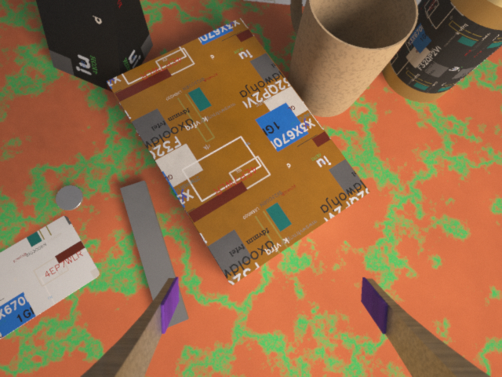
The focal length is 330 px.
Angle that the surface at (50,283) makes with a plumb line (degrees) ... 90
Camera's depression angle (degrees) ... 74
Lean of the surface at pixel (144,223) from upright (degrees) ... 90
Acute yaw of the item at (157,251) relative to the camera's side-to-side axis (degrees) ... 69
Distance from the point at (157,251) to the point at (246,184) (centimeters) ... 8
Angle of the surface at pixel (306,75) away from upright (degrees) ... 2
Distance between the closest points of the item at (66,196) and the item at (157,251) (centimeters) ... 3
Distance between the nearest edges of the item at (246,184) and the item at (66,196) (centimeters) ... 6
